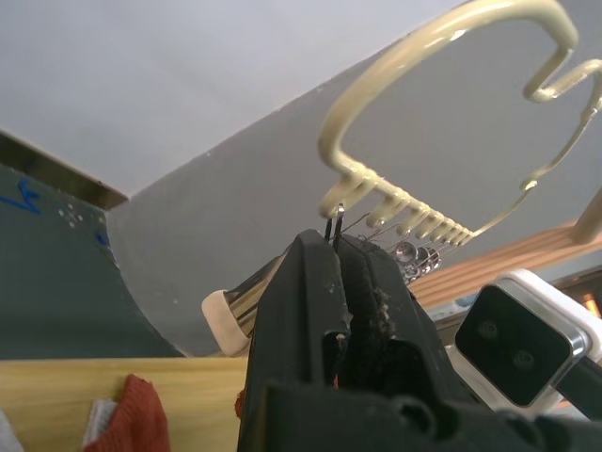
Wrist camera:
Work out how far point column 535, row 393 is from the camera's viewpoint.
~14.2 centimeters
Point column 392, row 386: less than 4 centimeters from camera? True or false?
False
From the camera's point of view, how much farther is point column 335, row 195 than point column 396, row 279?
~2.8 centimeters
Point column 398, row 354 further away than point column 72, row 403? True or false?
False
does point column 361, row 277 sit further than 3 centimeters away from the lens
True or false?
True
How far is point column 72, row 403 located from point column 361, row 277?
~28.7 centimeters
